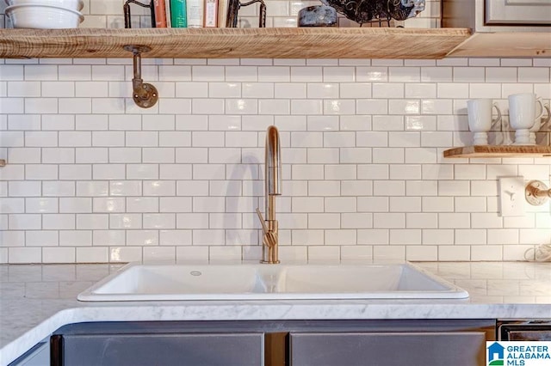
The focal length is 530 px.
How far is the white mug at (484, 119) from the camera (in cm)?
173.0
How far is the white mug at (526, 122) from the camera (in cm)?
168.7
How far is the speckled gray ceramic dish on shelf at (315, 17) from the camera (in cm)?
160.2
